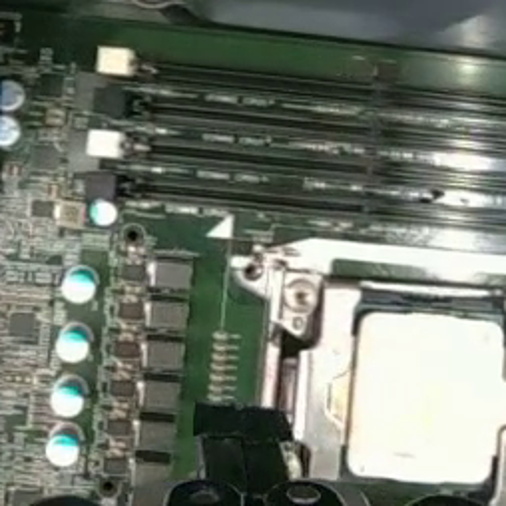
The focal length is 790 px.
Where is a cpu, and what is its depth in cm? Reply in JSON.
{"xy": [433, 391], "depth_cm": 20.6}
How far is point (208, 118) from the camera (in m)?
0.210
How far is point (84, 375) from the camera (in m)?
0.209
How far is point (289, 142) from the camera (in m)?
0.212
